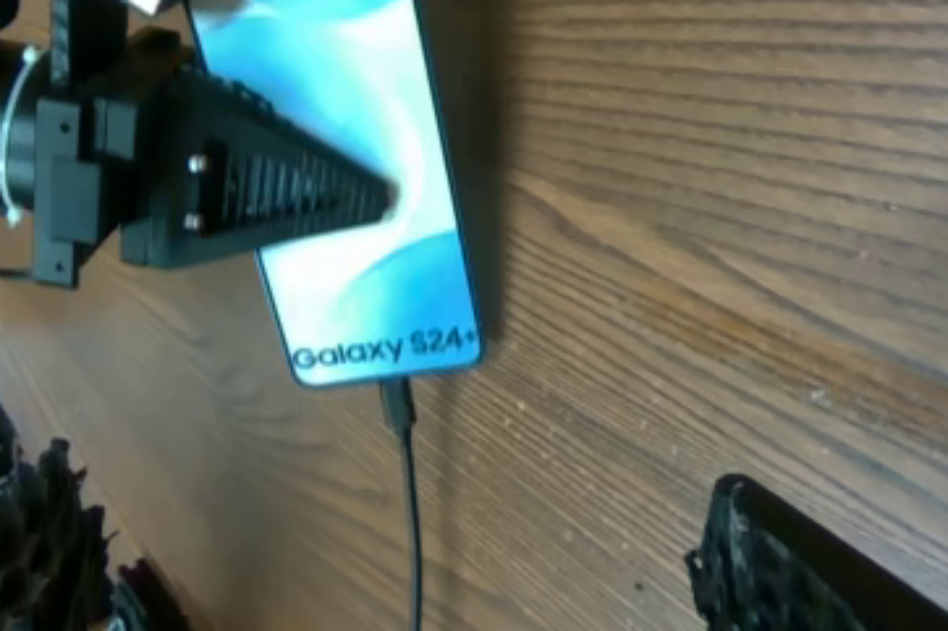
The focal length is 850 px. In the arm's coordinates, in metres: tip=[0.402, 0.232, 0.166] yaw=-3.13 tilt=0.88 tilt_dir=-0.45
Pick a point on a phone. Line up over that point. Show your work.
Phone: pixel (307, 27)
Going straight down, the gripper lands at: (925, 308)
Error right in the picture ≈ -0.160 m
Error up in the picture ≈ 0.077 m
Picture right, in the arm's axes = (cos(yaw), sin(yaw)) = (cos(-3.13), sin(-3.13)) = (-1.000, -0.012)
Picture up, in the arm's axes = (-sin(yaw), cos(yaw)) = (0.012, -1.000)
Move = error right × picture right + error up × picture up = -0.160 × (-1.000, -0.012) + 0.077 × (0.012, -1.000) = (0.161, -0.075) m
New position = tip + move = (0.402, 0.232) + (0.161, -0.075) = (0.563, 0.157) m
Distance to move = √(0.161² + (-0.075)²) = 0.178 m
Lined up before the move (within 0.02 m)? 0.178 ≥ 0.02, so no
